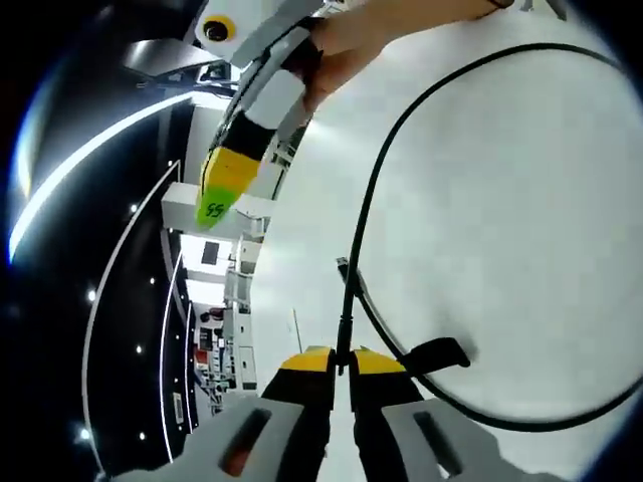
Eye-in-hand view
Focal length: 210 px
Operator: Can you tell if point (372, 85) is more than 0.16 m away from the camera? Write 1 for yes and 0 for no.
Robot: 1
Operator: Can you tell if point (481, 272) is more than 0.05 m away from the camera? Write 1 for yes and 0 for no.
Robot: 1
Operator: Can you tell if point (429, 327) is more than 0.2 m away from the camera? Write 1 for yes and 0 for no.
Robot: 0
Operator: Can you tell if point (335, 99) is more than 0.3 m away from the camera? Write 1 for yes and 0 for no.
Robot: 1
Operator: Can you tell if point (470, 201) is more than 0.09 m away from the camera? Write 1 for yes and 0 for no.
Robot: 1
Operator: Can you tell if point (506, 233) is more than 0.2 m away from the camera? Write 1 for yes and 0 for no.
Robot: 0
